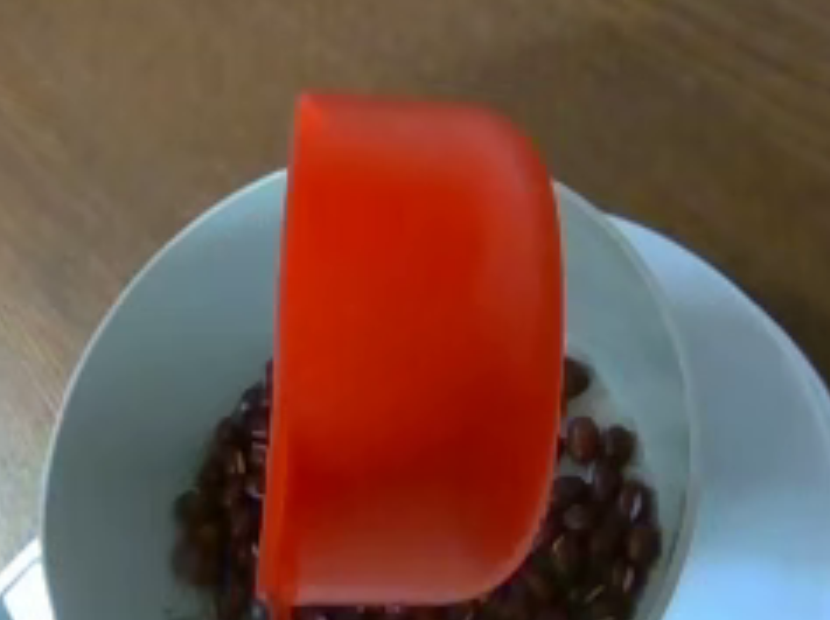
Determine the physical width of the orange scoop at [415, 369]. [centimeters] Around 2.5cm
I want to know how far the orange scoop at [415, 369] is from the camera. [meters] Around 0.098m
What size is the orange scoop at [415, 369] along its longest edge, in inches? Around 1.9in
